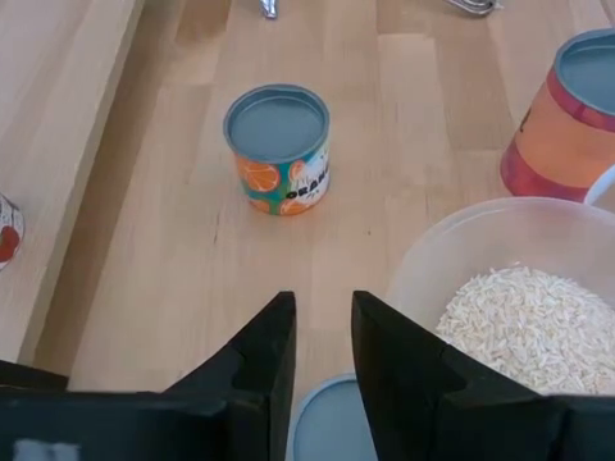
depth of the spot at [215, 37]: 38.6 centimetres
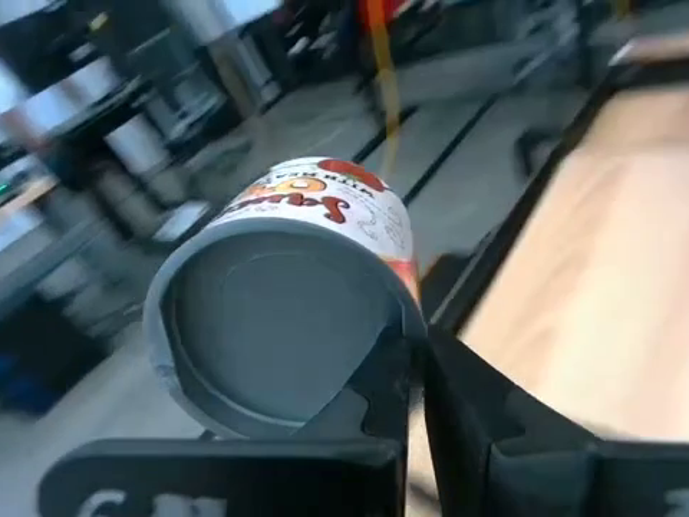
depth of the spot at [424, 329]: 9.9 centimetres
